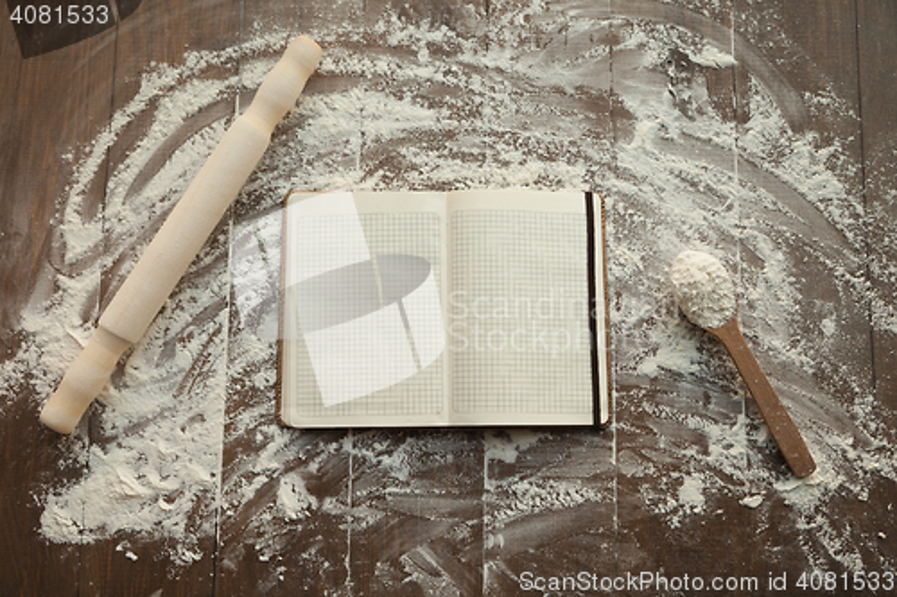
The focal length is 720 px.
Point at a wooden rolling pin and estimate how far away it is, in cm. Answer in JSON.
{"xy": [182, 237], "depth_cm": 62.3}
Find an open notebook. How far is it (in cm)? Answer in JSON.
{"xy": [444, 309], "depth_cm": 63.8}
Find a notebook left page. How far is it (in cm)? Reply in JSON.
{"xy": [363, 311], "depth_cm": 63.8}
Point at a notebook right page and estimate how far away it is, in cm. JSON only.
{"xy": [519, 309], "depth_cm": 63.6}
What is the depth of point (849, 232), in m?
0.673
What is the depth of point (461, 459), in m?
0.639
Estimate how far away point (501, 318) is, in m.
0.635
